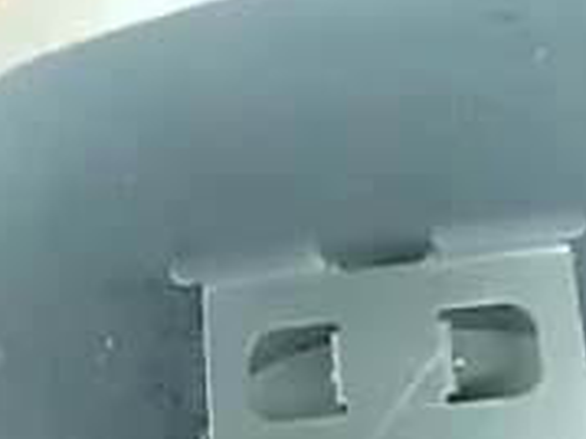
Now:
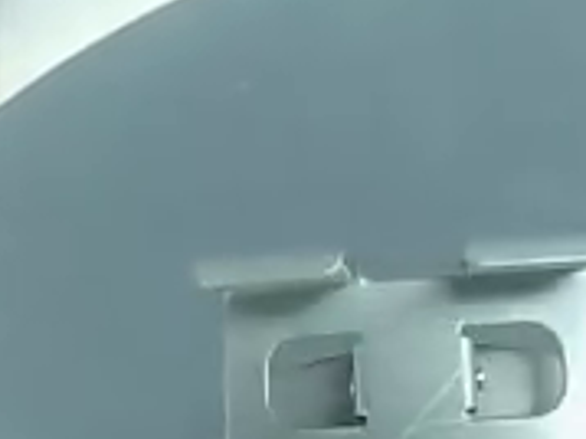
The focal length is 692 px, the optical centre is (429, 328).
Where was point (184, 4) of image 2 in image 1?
out of view
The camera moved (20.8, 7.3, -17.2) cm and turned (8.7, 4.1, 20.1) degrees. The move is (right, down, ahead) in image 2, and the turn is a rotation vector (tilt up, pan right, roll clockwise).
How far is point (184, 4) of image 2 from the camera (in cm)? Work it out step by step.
Match in image 1: out of view, so can't triangulate
Estimated depth ~ 33.9 cm
